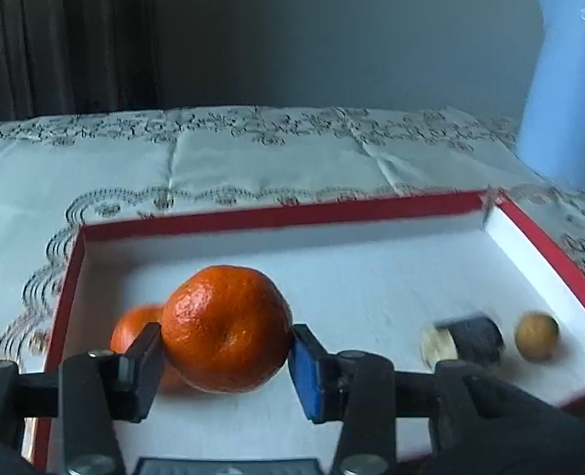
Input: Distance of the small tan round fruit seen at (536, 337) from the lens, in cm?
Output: 23.7 cm.
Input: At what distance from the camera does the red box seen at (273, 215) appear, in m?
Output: 0.312 m.
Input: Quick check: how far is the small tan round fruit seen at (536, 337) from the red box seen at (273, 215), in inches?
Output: Somewhere around 7.3 in.
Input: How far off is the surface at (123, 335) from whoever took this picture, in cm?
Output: Close to 20.2 cm.
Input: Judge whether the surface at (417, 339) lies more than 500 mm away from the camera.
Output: Nope
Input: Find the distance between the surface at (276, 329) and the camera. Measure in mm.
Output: Depth: 136 mm.
